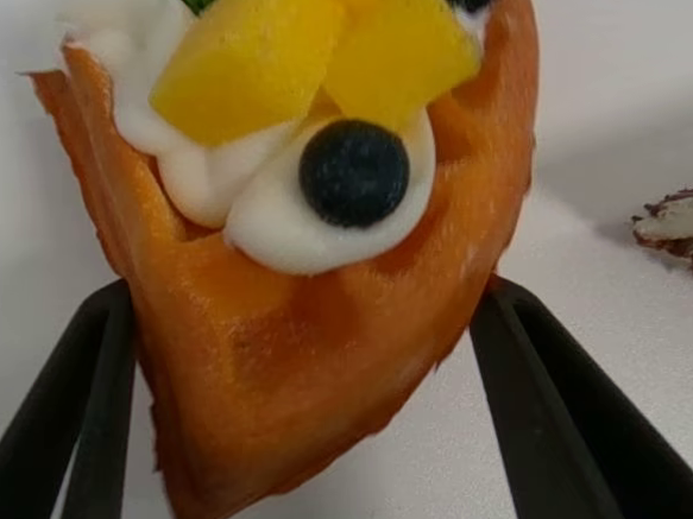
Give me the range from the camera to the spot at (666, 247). 163 millimetres.
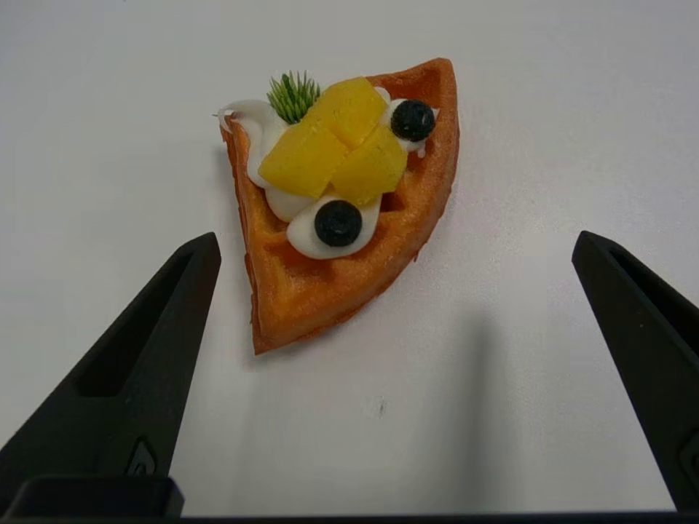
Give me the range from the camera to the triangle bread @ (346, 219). 127 millimetres.
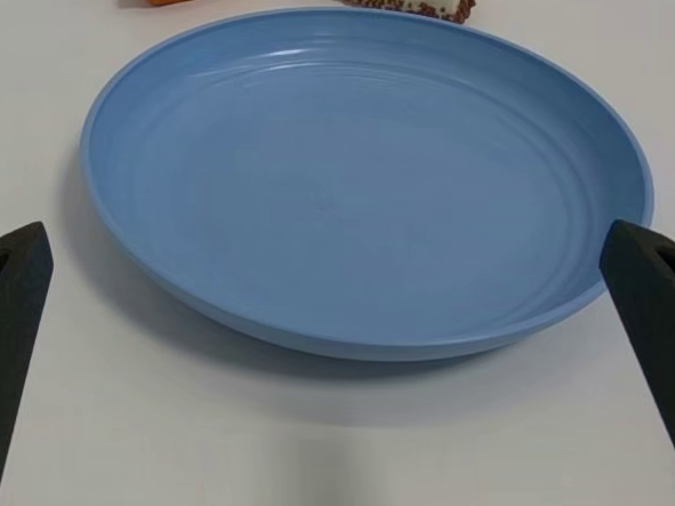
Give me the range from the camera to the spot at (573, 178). 287 millimetres.
